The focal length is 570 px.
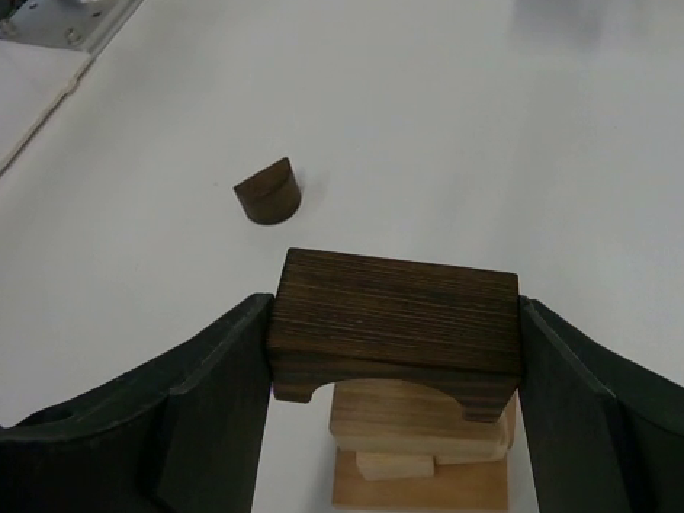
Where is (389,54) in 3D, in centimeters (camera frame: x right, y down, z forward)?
(3.5, -14.5, 40.4)

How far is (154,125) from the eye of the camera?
0.398 meters

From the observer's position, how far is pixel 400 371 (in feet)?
0.431

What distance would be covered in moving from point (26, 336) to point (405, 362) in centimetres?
26.9

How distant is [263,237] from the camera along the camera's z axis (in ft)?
1.101

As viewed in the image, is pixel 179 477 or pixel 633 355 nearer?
pixel 179 477

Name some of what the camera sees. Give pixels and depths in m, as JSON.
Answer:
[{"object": "dark brown arch block", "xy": [398, 339], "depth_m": 0.131}]

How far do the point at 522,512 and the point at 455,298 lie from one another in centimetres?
15.0

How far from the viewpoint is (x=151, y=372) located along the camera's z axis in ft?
0.337

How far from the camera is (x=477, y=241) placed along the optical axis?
31.1 centimetres

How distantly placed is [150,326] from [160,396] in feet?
0.781

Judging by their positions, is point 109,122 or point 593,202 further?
point 109,122

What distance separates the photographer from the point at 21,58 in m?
0.448

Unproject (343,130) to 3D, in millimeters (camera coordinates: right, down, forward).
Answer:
(1, -82, 371)

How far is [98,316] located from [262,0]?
0.281 metres

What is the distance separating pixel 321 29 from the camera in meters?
0.429

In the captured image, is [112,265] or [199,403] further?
[112,265]

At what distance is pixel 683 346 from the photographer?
0.862 ft
